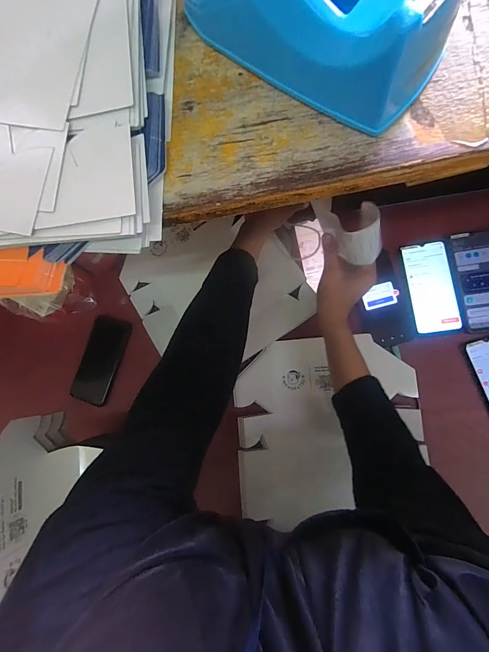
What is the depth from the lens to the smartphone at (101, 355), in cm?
62.8
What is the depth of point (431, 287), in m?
0.544
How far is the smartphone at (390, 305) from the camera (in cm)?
55.8
